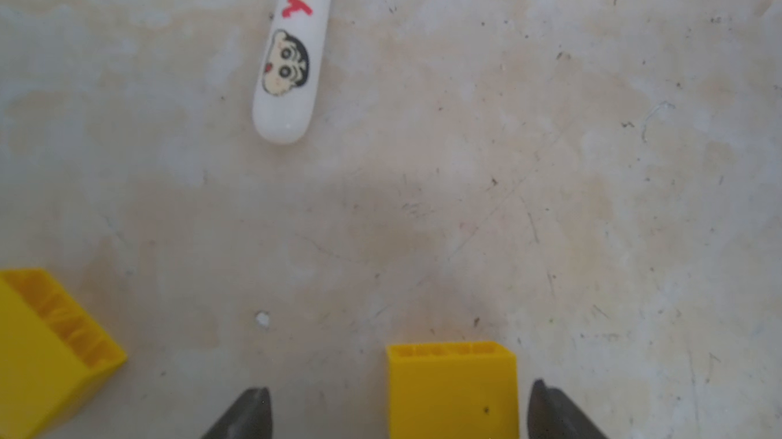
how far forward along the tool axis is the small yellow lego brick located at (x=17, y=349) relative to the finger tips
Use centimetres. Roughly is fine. roughly 1 cm
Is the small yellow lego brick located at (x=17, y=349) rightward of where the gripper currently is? no
